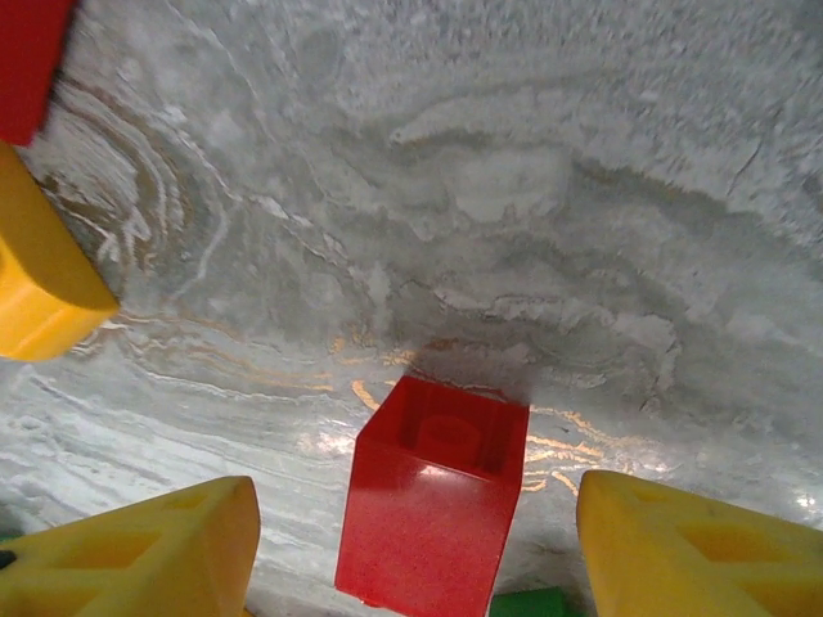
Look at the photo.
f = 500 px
Which side of the red brick located at (431,508), right or left in the camera view, faces away from the yellow brick located at (39,284)? right
Placing cropped thumbnails of the red brick located at (431,508) and the yellow brick located at (39,284) side by side in their original left-to-right order, which would be at the right end, the yellow brick located at (39,284) or the red brick located at (431,508)? the red brick
